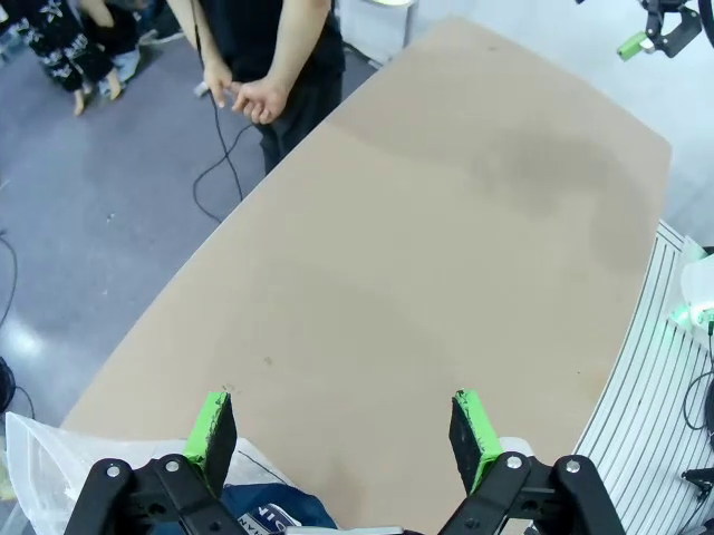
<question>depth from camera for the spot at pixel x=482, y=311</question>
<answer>Looks like 53.3 centimeters.</answer>
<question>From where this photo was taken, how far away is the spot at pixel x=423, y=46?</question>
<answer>Approximately 73.9 centimeters.</answer>
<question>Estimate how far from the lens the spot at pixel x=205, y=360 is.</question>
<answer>51.1 centimeters.</answer>
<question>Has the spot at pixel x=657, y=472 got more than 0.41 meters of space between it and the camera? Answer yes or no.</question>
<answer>Yes</answer>
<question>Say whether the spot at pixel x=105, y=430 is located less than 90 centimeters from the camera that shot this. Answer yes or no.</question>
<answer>Yes</answer>
